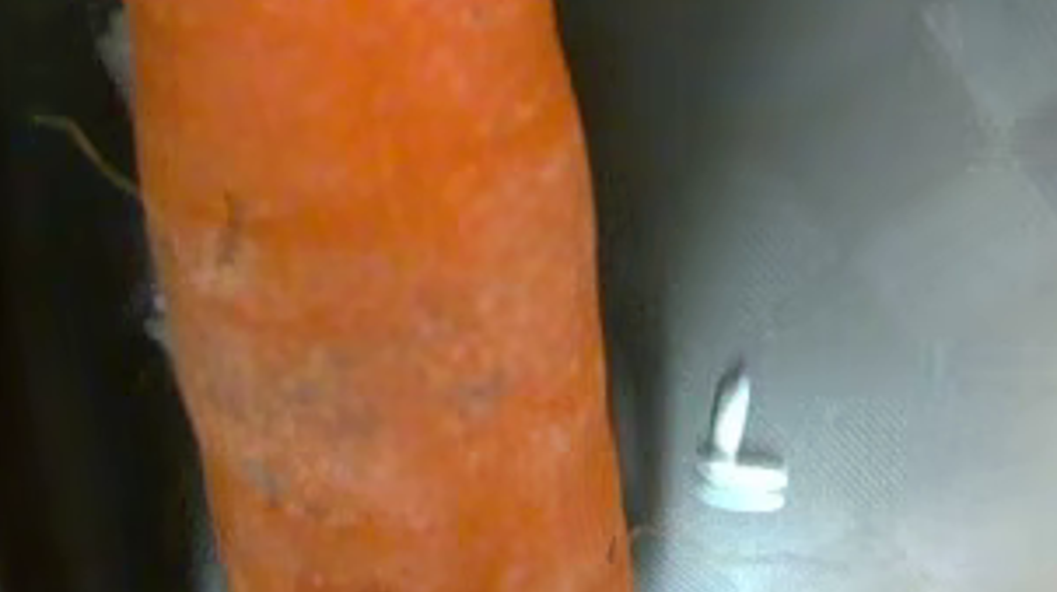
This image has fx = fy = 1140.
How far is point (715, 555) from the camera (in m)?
0.097
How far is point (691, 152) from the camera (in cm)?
7.3
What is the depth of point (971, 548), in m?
0.099
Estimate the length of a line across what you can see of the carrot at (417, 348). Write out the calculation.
True size: about 2.4 cm
Edges: (181, 374), (595, 329)
Size in the image = sqrt((595 - 181)^2 + (374 - 329)^2) = 416 px
